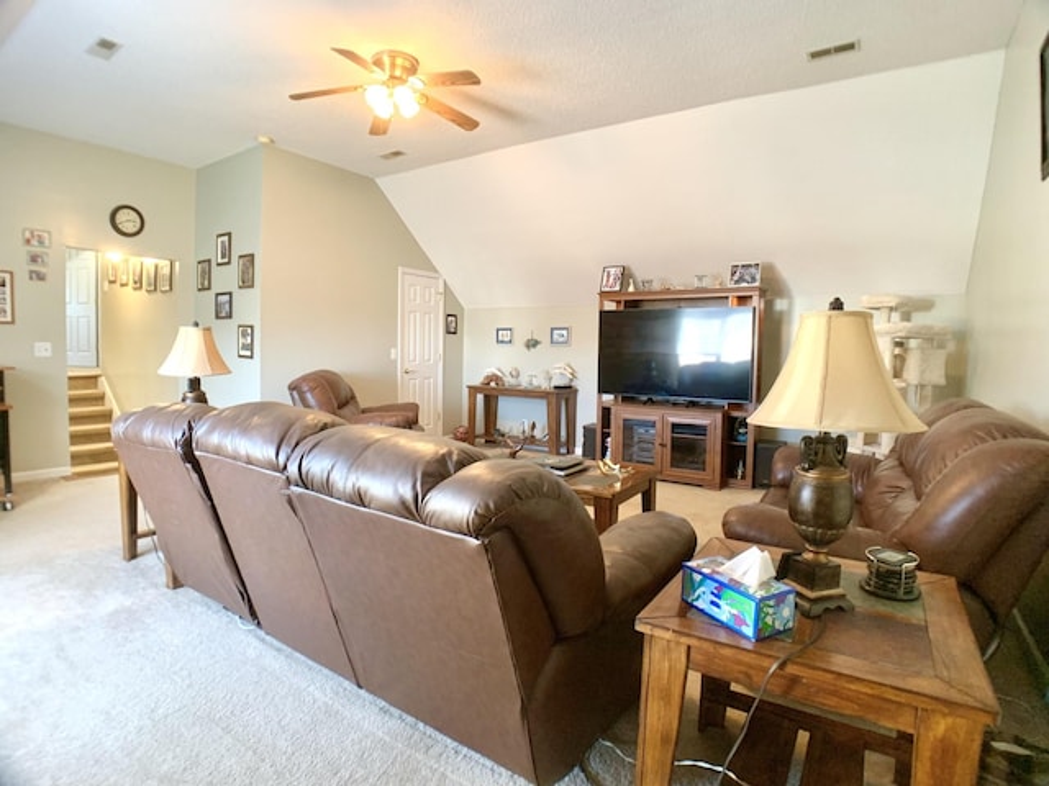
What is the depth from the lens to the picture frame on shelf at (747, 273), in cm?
499.2
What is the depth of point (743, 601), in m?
1.220
